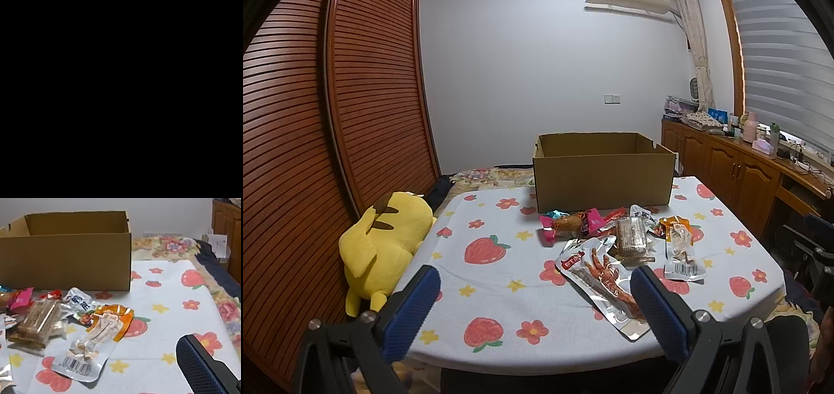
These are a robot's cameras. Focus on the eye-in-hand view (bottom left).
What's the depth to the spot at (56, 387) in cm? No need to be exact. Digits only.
27
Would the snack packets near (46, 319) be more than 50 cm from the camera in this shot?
No.
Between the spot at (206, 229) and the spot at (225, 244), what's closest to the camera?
spot at (225, 244)
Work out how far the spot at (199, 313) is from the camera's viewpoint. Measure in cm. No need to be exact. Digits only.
41
